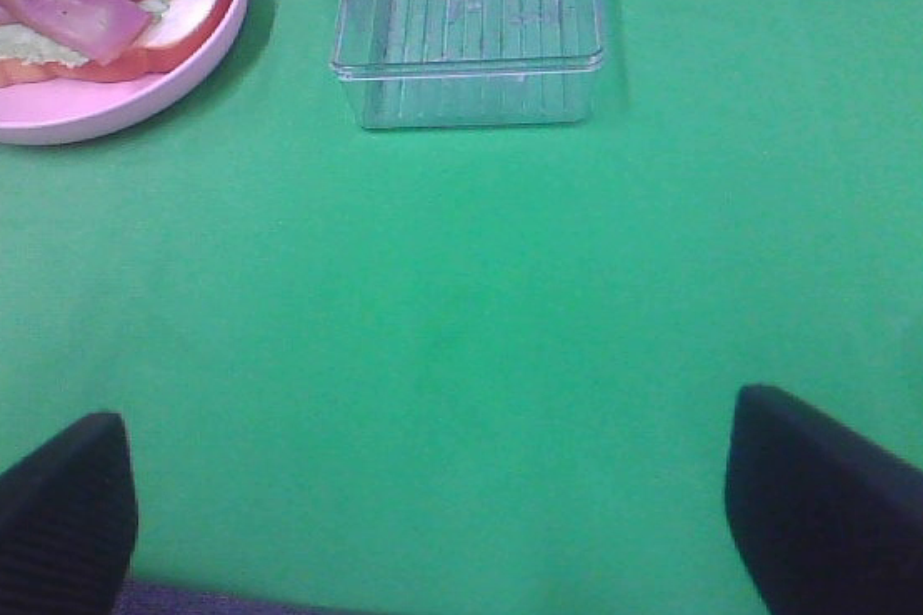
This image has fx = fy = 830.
How far forward must the end effector still travel before its fingertips draw even with the bread slice @ 194,14?
[a] 38.7 centimetres
[b] 13.3 centimetres
[c] 22.7 centimetres
[d] 65.9 centimetres
a
Is the bread slice @ 194,14 positioned to the left or right of the gripper in this frame?
[a] right
[b] left
b
